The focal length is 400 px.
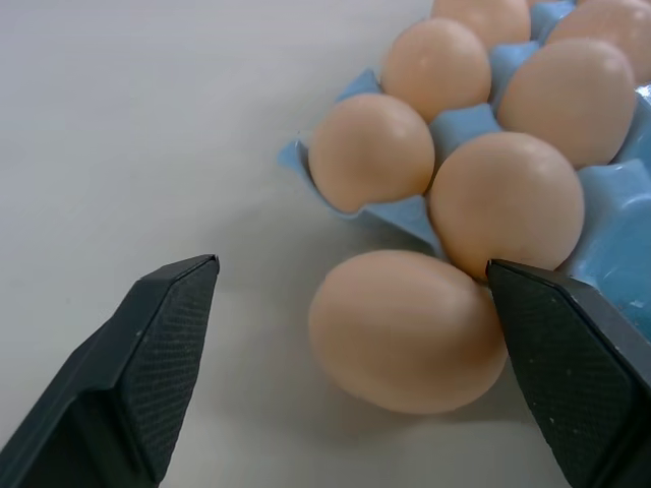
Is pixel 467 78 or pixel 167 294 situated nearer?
pixel 167 294

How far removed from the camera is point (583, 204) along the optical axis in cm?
10.1

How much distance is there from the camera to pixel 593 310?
0.217 ft

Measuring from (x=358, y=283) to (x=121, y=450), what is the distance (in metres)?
0.06

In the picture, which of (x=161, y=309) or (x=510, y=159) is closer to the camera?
(x=161, y=309)

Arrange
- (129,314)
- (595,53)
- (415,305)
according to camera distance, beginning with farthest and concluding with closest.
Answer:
(595,53)
(415,305)
(129,314)

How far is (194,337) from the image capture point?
84 millimetres

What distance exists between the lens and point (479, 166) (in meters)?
0.10

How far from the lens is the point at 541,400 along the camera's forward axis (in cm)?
7.6

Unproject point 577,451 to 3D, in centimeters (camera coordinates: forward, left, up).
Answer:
(6.6, -4.2, -3.4)

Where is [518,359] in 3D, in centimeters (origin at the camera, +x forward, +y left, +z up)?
(8.5, -4.1, -2.4)

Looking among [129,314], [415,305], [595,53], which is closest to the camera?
[129,314]

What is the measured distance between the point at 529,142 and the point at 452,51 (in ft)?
0.17

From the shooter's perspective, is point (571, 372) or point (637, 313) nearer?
point (571, 372)

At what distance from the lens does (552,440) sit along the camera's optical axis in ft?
0.24

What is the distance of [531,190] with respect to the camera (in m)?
0.10

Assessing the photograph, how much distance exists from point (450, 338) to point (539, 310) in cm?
1.9

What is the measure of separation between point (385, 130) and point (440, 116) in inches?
1.17

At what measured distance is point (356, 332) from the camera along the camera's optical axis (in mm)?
88

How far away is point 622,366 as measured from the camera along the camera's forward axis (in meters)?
0.06

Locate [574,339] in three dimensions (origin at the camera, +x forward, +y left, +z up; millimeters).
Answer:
(66, -42, -16)

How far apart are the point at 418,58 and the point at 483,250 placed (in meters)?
0.08
